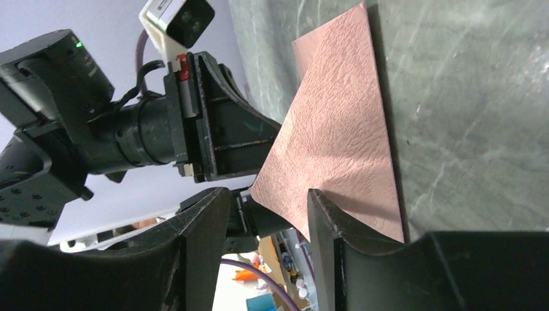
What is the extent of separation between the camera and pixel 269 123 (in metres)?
0.22

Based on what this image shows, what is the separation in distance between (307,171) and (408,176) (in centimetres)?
6.1

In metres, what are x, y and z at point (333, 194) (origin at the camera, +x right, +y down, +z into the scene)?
(0.029, 0.022, 0.154)

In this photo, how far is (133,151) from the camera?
0.760 ft

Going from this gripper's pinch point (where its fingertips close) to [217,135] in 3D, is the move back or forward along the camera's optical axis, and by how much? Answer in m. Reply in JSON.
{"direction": "forward", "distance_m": 0.074}

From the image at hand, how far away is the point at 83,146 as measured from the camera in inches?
9.06

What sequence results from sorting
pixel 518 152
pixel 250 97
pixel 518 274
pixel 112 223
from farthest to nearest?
pixel 112 223 → pixel 250 97 → pixel 518 152 → pixel 518 274

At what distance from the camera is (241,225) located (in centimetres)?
35.2

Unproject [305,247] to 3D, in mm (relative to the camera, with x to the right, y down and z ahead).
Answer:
(42, 152, 459)

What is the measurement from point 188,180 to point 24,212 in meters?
0.41

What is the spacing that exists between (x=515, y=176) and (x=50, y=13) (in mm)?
586

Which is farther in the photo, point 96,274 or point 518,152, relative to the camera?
point 518,152

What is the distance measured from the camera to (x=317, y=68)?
0.14m

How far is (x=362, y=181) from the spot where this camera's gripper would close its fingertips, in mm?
48

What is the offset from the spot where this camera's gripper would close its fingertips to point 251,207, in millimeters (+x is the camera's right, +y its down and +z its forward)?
(-31, 51, 223)

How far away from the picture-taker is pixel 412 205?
120 millimetres

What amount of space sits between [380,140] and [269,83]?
0.24 meters

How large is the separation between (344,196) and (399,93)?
0.07 m

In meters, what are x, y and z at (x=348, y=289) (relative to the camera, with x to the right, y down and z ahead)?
(0.016, 0.031, 0.064)

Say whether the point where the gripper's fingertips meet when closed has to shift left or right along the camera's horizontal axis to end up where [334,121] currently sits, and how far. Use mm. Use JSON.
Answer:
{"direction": "right", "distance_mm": 33}

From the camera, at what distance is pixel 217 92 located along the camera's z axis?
8.79 inches

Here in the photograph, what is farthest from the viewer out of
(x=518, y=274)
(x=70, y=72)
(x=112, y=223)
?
(x=112, y=223)

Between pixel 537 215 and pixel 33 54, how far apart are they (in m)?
0.26

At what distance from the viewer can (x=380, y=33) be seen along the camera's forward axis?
0.10 meters

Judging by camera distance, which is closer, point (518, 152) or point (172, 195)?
point (518, 152)

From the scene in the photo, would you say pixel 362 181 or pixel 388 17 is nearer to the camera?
pixel 388 17

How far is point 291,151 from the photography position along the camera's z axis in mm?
171
